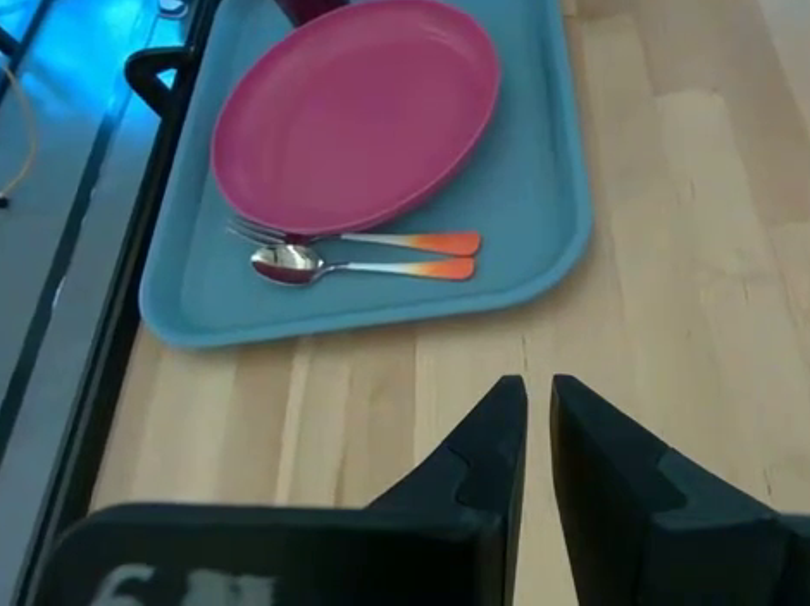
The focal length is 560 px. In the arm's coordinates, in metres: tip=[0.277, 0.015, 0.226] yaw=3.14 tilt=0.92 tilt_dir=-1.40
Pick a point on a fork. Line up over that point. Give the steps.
Fork: at (442, 243)
Spot straight below the gripper: (597, 557)
Gap right in the image ~ -0.088 m
Gap up in the image ~ 0.211 m
Image right, in the arm's axes = (cos(yaw), sin(yaw)) = (cos(3.14), sin(3.14)) = (-1.000, 0.002)
Image up, in the arm's axes = (-sin(yaw), cos(yaw)) = (-0.002, -1.000)
Move = gap right * image right + gap up * image up = -0.088 * (-1.000, 0.002) + 0.211 * (-0.002, -1.000) = (0.088, -0.211) m
Target = tip + move = (0.277, 0.015) + (0.088, -0.211) = (0.365, -0.196) m
Distance to move = sqrt(0.088**2 + (-0.211)**2) = 0.229 m
Already lined up (within 0.02 m)? 0.229 >= 0.02, so no
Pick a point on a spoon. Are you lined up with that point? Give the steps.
Spoon: at (290, 265)
Spot straight below the gripper: (597, 557)
Gap right in the image ~ -0.202 m
Gap up in the image ~ 0.201 m
Image right, in the arm's axes = (cos(yaw), sin(yaw)) = (cos(3.14), sin(3.14)) = (-1.000, 0.002)
Image up, in the arm's axes = (-sin(yaw), cos(yaw)) = (-0.002, -1.000)
Move = gap right * image right + gap up * image up = -0.202 * (-1.000, 0.002) + 0.201 * (-0.002, -1.000) = (0.202, -0.201) m
Target = tip + move = (0.277, 0.015) + (0.202, -0.201) = (0.479, -0.186) m
Distance to move = sqrt(0.202**2 + (-0.201)**2) = 0.285 m
Lined up (within 0.02 m)? 0.285 >= 0.02, so no
